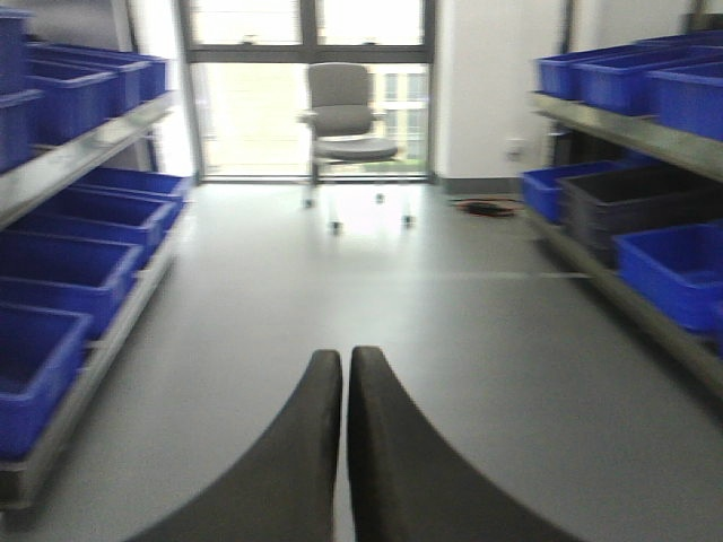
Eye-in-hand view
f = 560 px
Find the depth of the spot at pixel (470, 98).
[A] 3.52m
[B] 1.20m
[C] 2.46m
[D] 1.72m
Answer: [A]
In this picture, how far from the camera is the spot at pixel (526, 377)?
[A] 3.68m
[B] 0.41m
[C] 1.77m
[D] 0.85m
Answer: [C]
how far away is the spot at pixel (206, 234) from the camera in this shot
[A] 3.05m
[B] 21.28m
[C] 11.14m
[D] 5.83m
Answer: [A]
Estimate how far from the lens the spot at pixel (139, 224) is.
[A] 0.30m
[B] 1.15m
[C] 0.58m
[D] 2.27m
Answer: [D]
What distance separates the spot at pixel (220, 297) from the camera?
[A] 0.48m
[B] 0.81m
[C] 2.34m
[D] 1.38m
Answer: [C]
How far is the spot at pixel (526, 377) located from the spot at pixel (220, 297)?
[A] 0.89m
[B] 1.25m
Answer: [B]
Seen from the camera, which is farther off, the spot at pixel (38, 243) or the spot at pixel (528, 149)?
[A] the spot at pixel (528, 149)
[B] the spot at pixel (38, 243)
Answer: [A]
